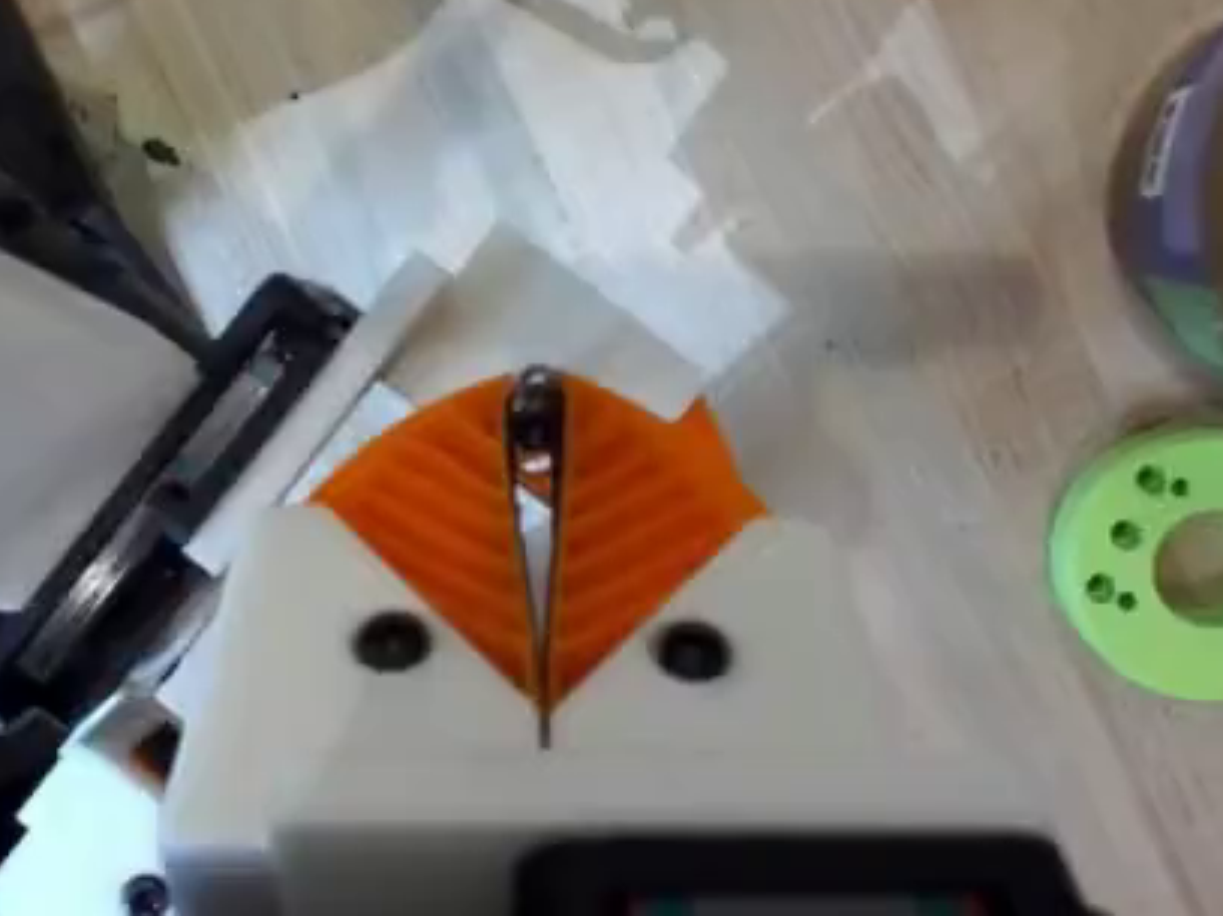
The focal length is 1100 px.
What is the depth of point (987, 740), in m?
0.38
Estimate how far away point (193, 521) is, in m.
0.20
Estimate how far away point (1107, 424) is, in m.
0.37
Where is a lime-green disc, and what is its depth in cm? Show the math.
Pixel: (1212, 656)
Opposite edges: (1206, 427), (1206, 698)
Apparent size = 698 − 427 = 271 px
Physical size ≈ 8.8 cm
Depth = focal length × physical size / apparent size = 1100 × 8.8 / 271 = 35.7 cm
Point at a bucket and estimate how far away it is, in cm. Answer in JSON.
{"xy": [1179, 196], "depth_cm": 29.7}
